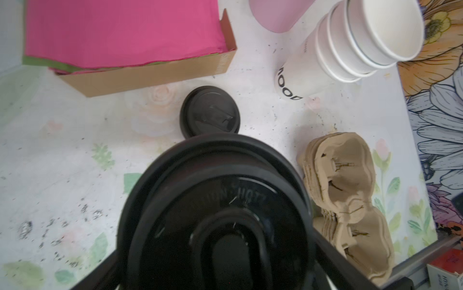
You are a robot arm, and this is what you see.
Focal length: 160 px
Query: If the gripper's shell got scuffed by the white paper cup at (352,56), which side, right or left in the camera's view, would the scuff least likely be on?
Result: left
Query: If you faced the camera, which of your ears, left or right, would be farther from the cardboard box at (126,79)?
Result: left
Query: As the camera sees it, on which side, right or left, is the round black lid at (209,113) free to be touched without a sideways swipe also catching the white paper cup?
Result: left
